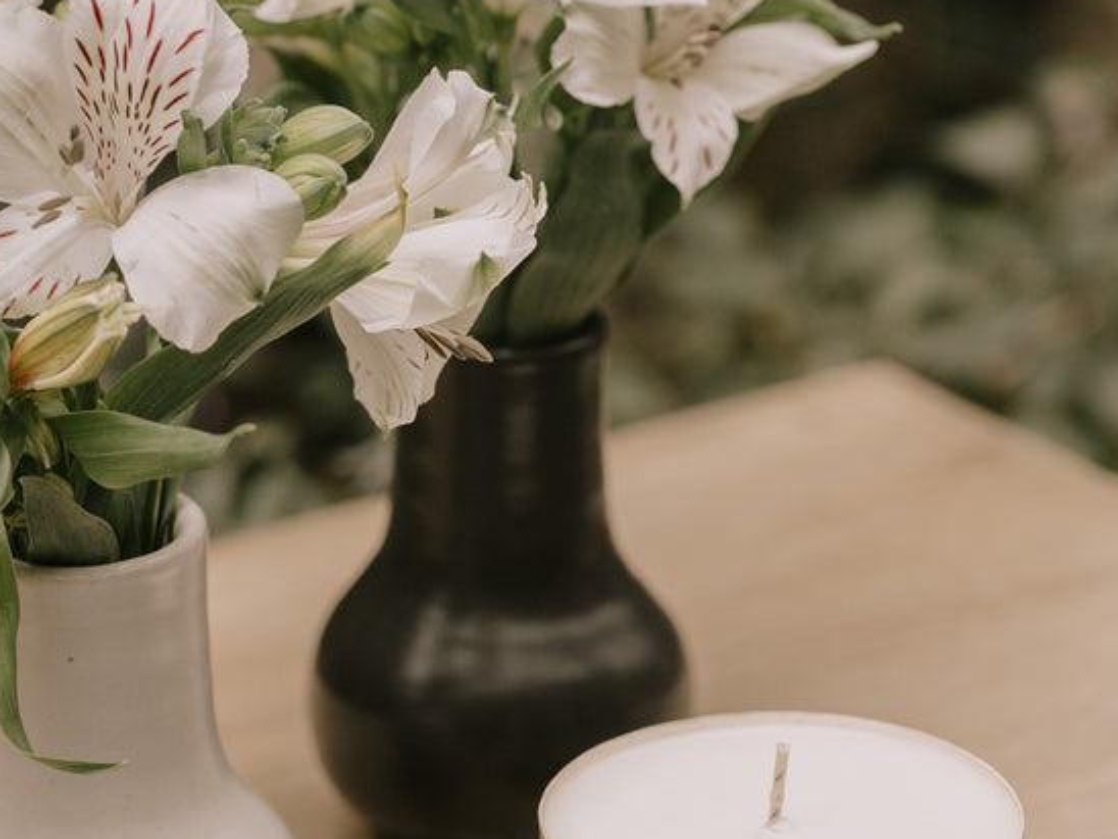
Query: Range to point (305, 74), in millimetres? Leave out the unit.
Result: 735
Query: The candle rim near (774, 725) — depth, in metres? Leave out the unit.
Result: 0.672
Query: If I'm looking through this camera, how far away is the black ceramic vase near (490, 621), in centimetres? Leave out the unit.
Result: 72.9
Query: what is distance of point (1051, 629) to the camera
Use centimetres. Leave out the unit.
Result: 85.1
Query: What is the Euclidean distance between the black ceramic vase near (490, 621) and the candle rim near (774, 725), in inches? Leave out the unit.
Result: 3.0
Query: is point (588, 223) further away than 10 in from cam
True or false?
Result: true
